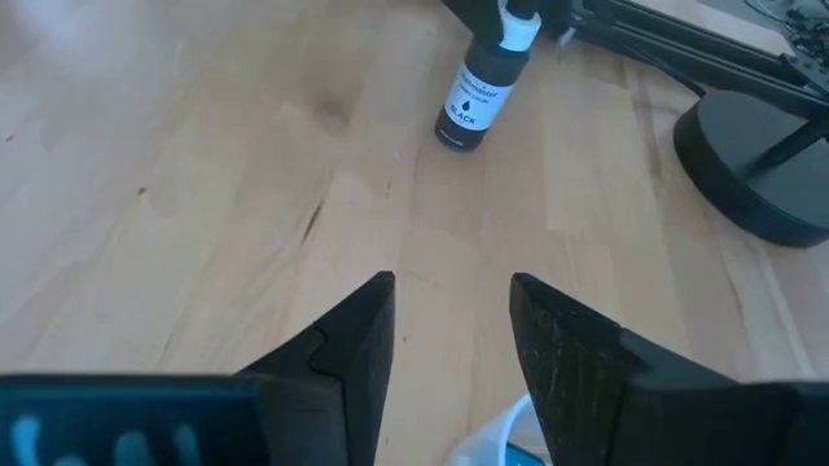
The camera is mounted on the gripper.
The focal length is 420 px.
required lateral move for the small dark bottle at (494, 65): Right.
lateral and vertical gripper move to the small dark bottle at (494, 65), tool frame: 3cm to the right; 6cm up.
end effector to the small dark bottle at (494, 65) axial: 15cm.
